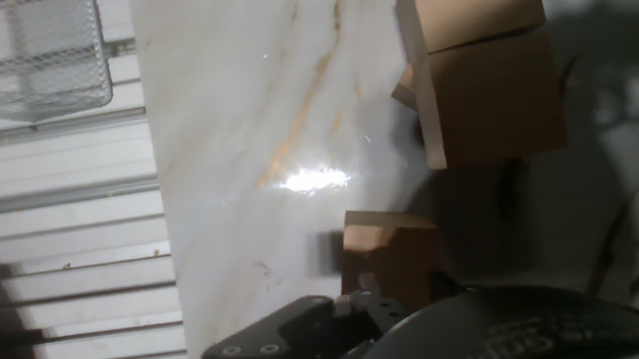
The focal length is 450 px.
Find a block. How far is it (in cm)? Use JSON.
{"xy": [389, 238], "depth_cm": 24.0}
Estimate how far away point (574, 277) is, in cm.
28.2
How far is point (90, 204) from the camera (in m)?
0.30
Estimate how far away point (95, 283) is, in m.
0.31
